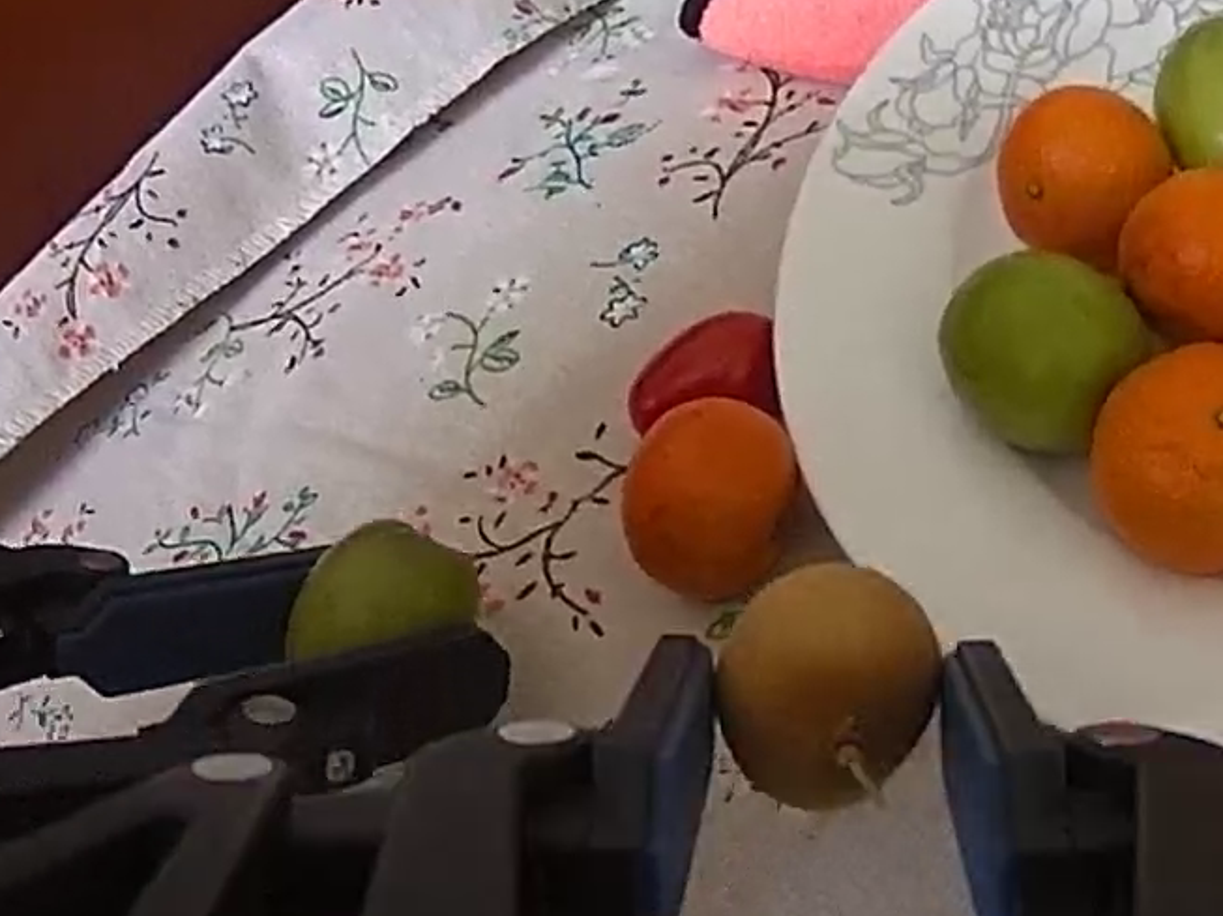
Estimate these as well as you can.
> How far should the jaws open to grab the brown fruit at <826, 705>?
0.9 in.
> Work out how far the brown fruit at <826, 705> is from the camera's viewpoint.
5.3 in.
